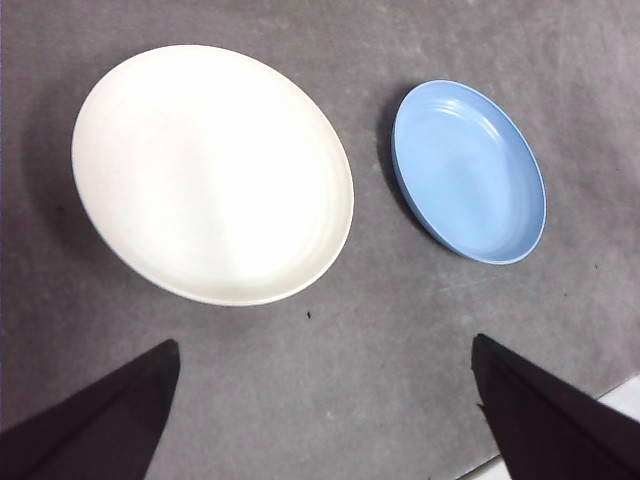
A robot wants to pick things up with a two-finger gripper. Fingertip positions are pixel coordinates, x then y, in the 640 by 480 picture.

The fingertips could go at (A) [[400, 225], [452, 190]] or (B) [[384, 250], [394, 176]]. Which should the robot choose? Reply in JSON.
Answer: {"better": "A", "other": "finger_hits_object"}

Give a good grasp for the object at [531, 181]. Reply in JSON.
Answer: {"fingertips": [[376, 160], [447, 174]]}

